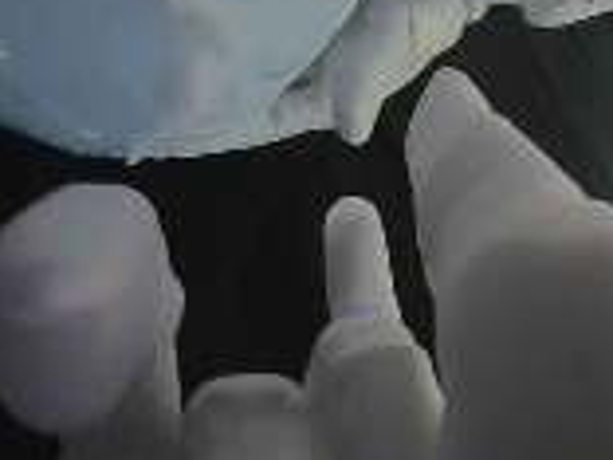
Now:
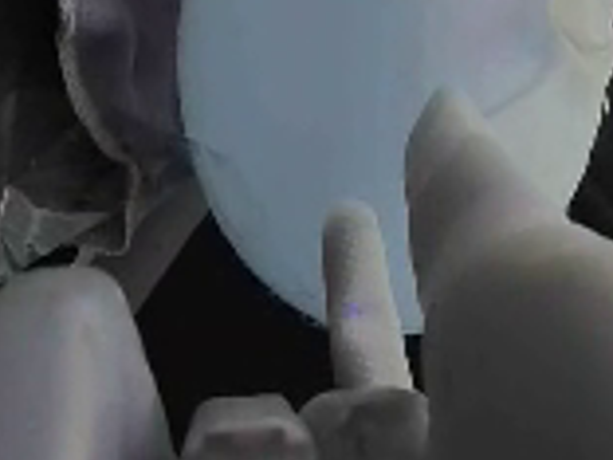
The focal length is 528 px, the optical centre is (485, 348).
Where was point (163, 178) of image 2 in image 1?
out of view
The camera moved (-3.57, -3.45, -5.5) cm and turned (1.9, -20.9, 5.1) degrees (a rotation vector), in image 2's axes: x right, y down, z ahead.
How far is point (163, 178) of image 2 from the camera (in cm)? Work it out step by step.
Match in image 1: out of view, so can't triangulate
Depth ≈ 19.7 cm
